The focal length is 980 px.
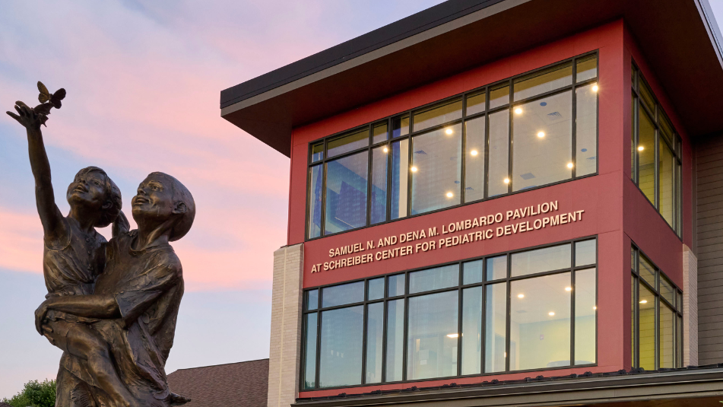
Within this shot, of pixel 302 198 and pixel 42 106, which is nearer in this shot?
pixel 42 106

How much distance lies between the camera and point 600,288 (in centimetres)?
1881

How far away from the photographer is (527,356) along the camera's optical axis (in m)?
19.8

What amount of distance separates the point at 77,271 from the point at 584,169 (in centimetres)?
1387

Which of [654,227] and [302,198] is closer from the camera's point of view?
[654,227]

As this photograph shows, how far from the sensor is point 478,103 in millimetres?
22155

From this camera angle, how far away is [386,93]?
23926mm

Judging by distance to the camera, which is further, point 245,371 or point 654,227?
point 245,371

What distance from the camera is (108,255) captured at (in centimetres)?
800

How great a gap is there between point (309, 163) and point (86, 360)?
60.5 feet

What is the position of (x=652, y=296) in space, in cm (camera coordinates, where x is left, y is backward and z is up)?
(-626, -2065, -199)

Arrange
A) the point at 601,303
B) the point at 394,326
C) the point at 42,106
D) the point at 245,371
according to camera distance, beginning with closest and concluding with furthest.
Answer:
the point at 42,106
the point at 601,303
the point at 394,326
the point at 245,371

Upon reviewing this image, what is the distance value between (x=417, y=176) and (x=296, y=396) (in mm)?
6194

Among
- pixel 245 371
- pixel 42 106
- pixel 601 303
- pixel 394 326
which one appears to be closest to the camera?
pixel 42 106

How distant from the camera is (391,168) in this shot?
23.7 m

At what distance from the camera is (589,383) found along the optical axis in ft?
54.3

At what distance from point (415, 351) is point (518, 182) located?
14.7 feet

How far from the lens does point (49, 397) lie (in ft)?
216

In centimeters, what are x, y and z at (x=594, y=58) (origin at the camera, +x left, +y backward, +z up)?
(-482, -2013, 301)

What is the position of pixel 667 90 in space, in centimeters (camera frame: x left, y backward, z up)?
(-716, -2257, 263)

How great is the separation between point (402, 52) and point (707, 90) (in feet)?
23.6

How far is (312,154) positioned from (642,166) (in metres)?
8.64

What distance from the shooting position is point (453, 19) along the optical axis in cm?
2056
